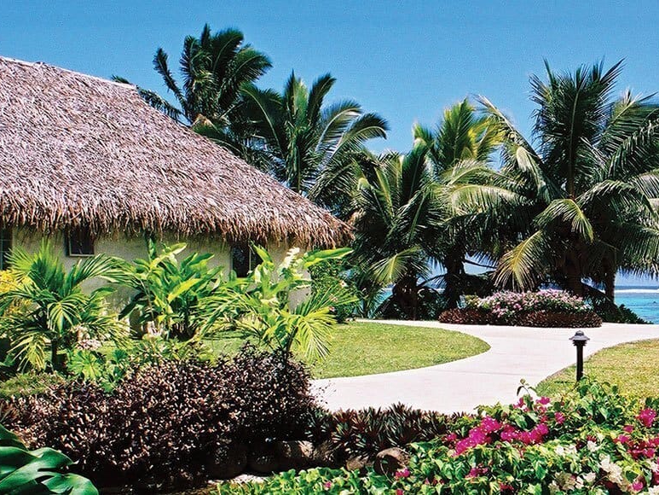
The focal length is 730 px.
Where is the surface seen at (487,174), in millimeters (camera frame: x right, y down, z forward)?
(4471, -2066, 20500)

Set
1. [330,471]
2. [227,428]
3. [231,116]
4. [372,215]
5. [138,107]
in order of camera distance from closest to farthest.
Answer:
[330,471] < [227,428] < [138,107] < [372,215] < [231,116]

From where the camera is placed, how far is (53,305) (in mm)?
7885

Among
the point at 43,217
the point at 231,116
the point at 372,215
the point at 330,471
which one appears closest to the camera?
the point at 330,471

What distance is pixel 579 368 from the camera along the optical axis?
7.66 m

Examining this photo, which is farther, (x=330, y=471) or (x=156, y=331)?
(x=156, y=331)

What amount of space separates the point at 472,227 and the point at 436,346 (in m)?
9.49

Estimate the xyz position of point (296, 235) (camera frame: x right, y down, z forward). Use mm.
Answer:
(-727, -271, 15998)

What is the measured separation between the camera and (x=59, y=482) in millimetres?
1977

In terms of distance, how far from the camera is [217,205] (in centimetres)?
1468

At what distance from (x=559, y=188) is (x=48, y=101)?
44.2ft

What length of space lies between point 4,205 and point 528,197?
14.0 meters

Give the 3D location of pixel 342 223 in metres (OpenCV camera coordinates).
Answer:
(0.31, -0.58, 17.48)

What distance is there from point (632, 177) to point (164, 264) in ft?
48.6

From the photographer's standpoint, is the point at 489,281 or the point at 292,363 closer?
the point at 292,363

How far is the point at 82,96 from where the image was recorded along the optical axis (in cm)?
1664

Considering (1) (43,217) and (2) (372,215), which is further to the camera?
(2) (372,215)

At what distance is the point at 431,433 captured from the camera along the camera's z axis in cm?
513

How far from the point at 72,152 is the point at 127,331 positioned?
651cm

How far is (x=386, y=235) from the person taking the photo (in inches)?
861

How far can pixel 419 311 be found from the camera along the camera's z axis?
22348 mm

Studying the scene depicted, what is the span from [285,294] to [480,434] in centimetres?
392

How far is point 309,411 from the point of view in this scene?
5710 millimetres
